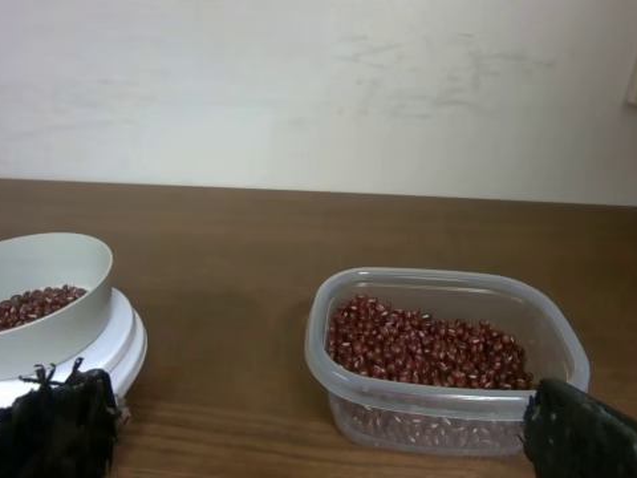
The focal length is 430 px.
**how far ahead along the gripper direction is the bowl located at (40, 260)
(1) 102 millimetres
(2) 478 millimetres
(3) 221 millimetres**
3

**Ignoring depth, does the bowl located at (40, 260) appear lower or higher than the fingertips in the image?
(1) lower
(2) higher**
2

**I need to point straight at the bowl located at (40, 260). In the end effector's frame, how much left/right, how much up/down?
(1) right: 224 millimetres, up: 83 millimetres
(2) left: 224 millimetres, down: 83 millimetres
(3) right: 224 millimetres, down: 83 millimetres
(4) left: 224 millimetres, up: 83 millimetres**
2

